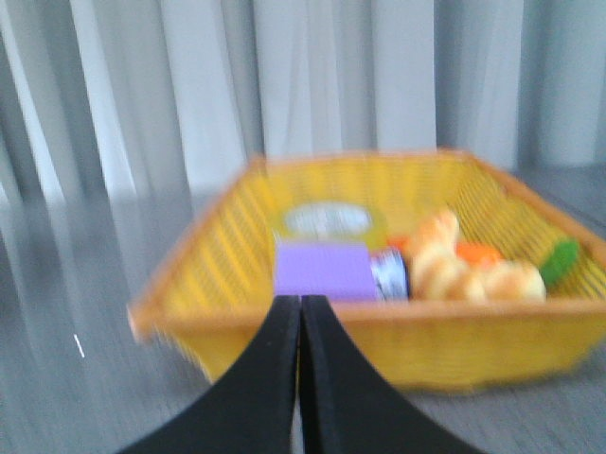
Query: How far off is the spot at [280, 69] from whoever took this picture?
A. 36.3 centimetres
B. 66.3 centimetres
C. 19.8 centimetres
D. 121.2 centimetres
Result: B
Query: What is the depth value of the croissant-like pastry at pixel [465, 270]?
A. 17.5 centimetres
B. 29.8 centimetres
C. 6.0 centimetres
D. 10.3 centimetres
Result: B
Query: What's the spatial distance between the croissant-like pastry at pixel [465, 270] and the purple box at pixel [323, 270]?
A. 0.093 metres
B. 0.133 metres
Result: A
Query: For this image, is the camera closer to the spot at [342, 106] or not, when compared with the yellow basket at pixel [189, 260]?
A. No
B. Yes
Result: A
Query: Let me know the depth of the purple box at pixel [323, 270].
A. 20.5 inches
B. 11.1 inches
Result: B
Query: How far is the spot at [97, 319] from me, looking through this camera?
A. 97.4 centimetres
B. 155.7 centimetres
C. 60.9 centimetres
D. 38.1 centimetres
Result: D
